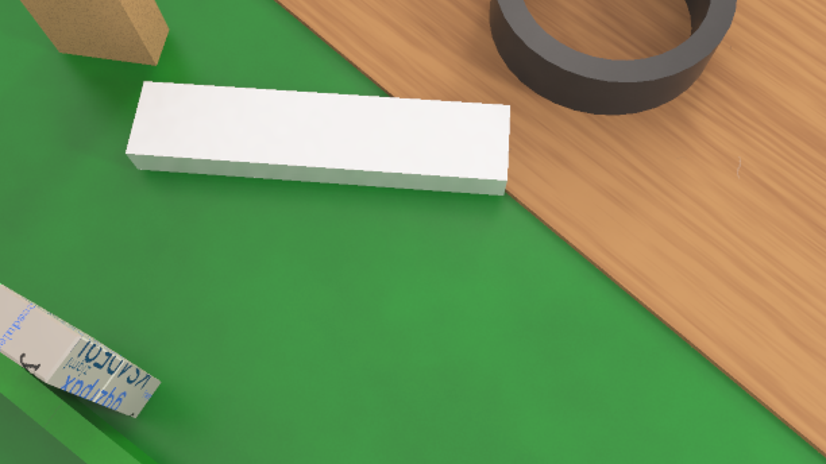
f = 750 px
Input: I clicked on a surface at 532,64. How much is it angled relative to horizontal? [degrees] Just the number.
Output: 90
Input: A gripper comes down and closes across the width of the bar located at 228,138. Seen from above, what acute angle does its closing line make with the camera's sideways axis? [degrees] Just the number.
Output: 84
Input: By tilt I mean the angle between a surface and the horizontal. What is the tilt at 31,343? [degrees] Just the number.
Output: 0
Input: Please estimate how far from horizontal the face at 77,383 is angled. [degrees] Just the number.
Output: 90
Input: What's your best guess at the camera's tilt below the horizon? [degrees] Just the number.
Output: 68
